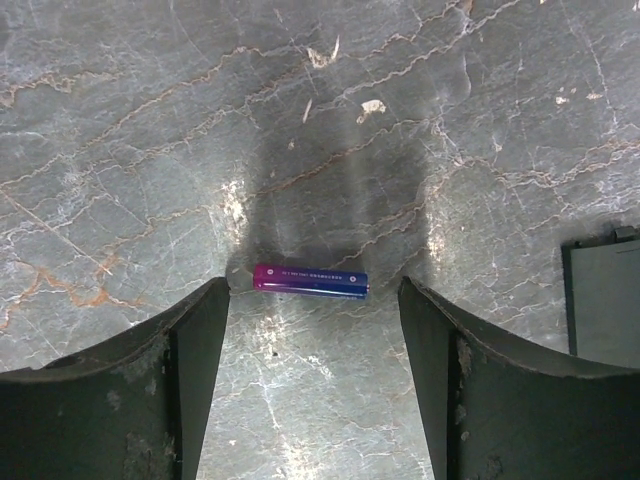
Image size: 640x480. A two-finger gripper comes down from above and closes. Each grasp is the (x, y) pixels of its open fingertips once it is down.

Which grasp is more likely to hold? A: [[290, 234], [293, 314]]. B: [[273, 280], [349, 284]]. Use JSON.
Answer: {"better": "A", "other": "too_narrow"}

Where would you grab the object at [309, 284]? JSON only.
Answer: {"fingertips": [[215, 270], [409, 290]]}

